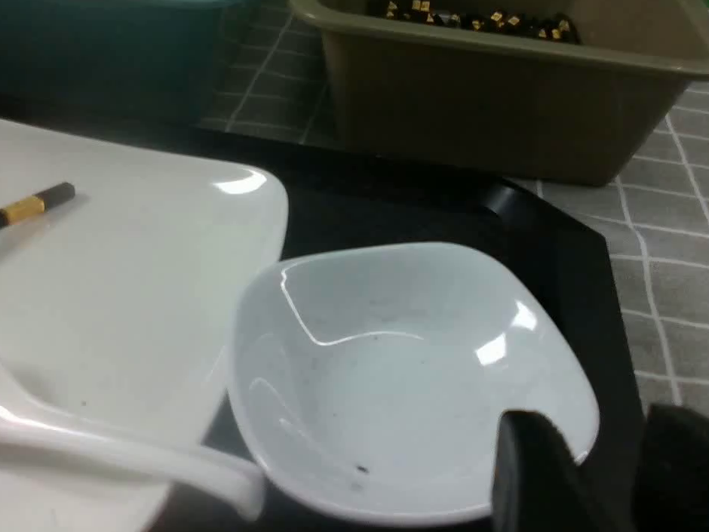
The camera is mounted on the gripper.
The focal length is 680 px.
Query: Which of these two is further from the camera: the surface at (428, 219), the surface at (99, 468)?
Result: surface at (428, 219)
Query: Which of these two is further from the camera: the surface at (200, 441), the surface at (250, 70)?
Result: surface at (250, 70)
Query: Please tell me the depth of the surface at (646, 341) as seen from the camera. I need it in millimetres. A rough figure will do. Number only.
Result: 317
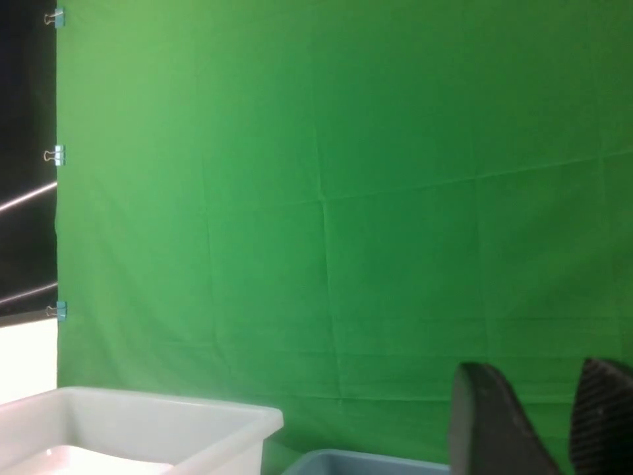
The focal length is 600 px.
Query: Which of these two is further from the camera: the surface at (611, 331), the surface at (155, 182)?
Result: surface at (155, 182)
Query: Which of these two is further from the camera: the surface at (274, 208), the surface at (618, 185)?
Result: surface at (274, 208)
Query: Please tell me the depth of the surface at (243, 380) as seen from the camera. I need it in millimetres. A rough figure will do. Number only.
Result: 823
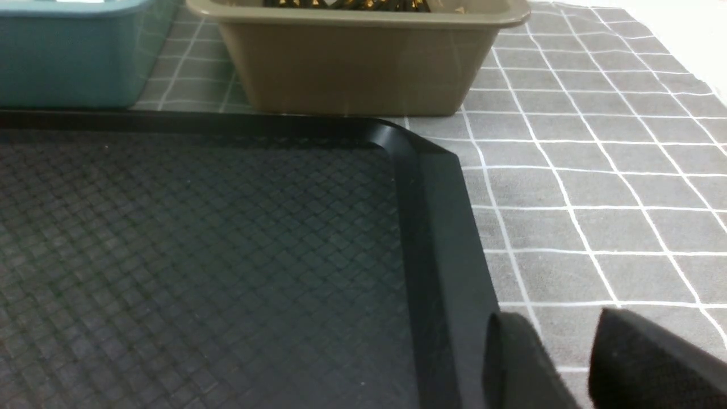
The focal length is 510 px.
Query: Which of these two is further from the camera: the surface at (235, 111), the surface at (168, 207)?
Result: surface at (235, 111)
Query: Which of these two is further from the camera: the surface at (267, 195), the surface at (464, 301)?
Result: surface at (267, 195)
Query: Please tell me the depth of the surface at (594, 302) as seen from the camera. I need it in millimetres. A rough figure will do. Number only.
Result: 281
